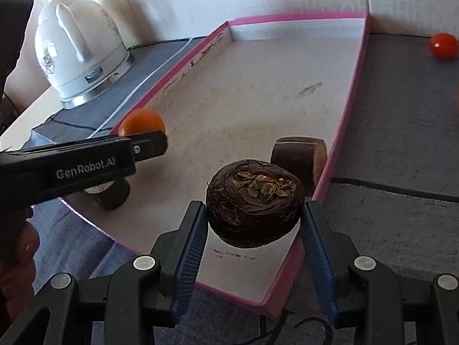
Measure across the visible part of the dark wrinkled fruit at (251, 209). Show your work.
Actual size ≈ 3.9 cm
Edges: (242, 248), (264, 161)
Size in pixels = √((264 - 242)² + (248 - 161)²) = 90 px
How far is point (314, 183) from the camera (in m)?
0.15
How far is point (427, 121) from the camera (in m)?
0.18
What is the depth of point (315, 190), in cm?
14.9
